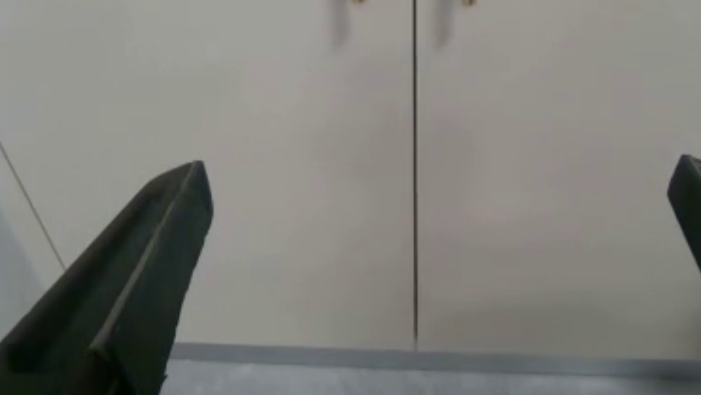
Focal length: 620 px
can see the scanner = No.
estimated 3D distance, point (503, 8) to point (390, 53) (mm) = 94
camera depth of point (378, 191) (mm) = 580
